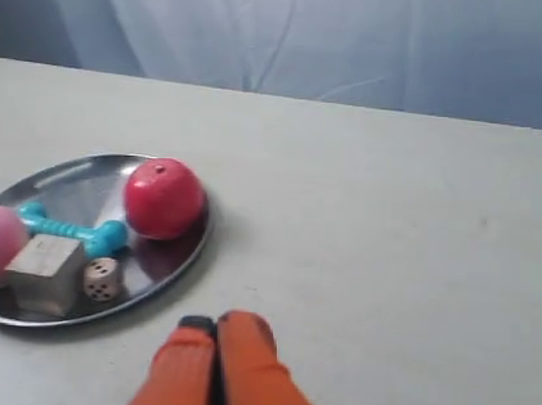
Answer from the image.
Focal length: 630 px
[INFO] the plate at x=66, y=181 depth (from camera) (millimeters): 717
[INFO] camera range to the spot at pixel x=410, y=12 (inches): 34.1
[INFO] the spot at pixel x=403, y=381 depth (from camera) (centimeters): 48.2
